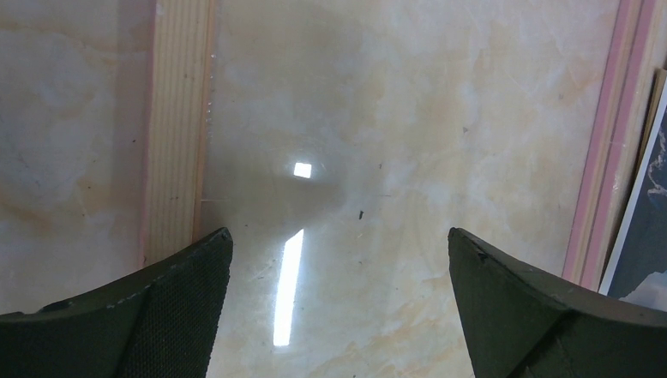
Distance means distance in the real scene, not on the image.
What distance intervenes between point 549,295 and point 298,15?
13.5 cm

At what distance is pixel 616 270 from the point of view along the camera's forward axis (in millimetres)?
352

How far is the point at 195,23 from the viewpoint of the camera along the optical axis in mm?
133

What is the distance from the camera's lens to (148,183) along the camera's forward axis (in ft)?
0.437

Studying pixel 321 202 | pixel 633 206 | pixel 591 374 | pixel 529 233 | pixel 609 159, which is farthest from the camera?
pixel 633 206

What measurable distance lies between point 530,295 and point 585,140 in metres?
0.261

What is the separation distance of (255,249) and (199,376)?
0.187 ft

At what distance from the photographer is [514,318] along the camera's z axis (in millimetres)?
90

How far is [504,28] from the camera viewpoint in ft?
0.710

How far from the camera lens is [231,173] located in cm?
15.0

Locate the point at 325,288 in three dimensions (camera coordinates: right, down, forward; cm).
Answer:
(-0.4, 4.9, 18.4)

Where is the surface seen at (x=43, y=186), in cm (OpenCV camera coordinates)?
(-9.4, -0.1, 12.0)

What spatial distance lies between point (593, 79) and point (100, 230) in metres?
0.330

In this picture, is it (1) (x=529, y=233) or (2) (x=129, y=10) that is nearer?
(2) (x=129, y=10)

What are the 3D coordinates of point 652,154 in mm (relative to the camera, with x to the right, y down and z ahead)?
(305, -33, 345)

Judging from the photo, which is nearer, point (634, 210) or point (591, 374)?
point (591, 374)

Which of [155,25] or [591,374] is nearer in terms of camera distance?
[591,374]

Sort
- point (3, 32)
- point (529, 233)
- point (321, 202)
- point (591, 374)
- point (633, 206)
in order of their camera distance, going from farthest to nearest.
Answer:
point (633, 206)
point (529, 233)
point (321, 202)
point (3, 32)
point (591, 374)

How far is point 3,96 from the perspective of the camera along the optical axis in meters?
0.111

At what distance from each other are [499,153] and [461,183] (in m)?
0.037

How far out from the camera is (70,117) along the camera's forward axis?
12.0cm

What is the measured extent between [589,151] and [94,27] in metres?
0.332

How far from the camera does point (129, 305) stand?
7.8cm
